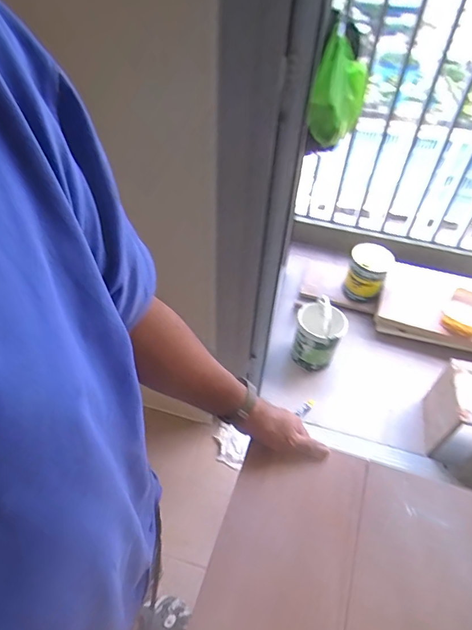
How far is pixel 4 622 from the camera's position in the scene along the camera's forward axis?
22.0 cm

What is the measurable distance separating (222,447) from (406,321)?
34.84 inches

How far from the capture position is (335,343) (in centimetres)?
143.5

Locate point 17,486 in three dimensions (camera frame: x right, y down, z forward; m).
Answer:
(-0.105, 0.083, 0.203)

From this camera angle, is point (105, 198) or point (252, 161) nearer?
point (105, 198)

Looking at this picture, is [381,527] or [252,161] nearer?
[381,527]

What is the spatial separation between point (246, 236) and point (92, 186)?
0.64 meters

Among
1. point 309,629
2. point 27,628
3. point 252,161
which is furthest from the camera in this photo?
point 252,161

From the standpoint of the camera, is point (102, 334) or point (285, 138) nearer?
point (102, 334)

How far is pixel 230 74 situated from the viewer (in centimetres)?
64.3

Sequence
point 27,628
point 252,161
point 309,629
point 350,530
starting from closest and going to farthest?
point 27,628 → point 309,629 → point 350,530 → point 252,161

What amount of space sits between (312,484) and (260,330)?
658 millimetres

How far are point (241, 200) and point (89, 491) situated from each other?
658 mm

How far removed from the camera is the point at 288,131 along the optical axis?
2.518 feet

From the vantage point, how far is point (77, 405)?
0.23 meters

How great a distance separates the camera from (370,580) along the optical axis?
46.0 cm

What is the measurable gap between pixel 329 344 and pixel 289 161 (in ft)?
2.53

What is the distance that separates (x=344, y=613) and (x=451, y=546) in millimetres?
150

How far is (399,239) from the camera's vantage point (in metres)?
1.89

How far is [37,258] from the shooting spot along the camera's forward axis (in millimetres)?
209

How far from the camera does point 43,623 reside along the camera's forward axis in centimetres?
24.7

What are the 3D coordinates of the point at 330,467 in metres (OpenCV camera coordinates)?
(0.121, 0.196, 0.540)

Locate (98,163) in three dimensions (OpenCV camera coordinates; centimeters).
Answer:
(-8.5, -9.4, 26.5)
